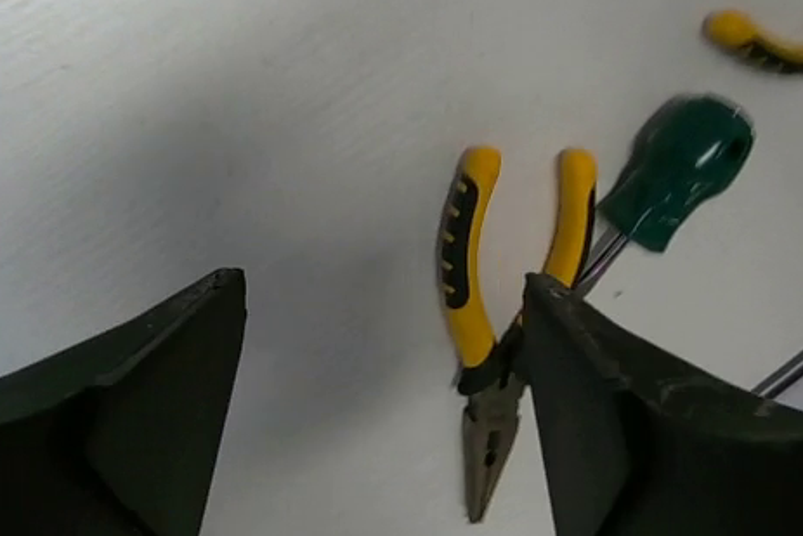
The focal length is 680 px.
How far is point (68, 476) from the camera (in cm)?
7.5
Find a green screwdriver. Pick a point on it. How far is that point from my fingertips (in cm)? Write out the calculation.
Where the fingertips would meet: pixel (380, 288), depth ≈ 14.9 cm
Green screwdriver: pixel (692, 148), depth ≈ 24.0 cm
Forward = object depth - fingertip depth = 24.0 - 14.9 = 9.1 cm
Right of the fingertips ≈ 10.7 cm
Down from the fingertips ≈ -3.9 cm
Straight-line distance = √(forward² + right² + down²) = √(9.1² + 10.7² + (-3.9)²) = 14.6 cm
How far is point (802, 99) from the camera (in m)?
0.284
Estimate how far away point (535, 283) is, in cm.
13.7
